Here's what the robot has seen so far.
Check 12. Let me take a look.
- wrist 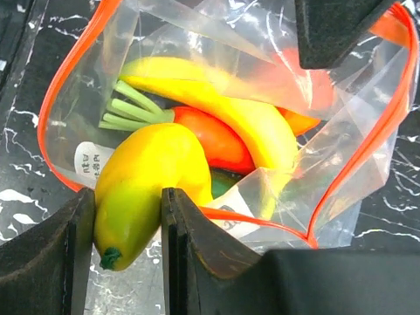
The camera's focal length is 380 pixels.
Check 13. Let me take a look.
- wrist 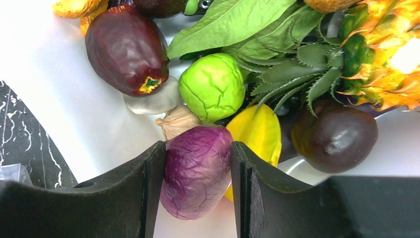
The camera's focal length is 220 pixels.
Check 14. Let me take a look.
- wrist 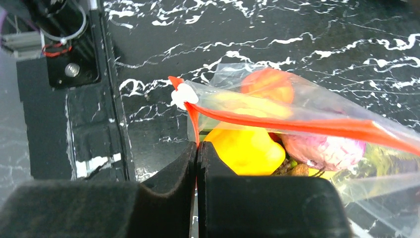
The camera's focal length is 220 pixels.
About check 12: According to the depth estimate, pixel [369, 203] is 39.4 cm from the camera.
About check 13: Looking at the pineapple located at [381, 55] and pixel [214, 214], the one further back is pixel [214, 214].
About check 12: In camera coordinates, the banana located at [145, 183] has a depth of 14.6 cm.
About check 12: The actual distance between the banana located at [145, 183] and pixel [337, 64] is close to 9.2 cm.
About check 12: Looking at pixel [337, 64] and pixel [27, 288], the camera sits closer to pixel [27, 288].
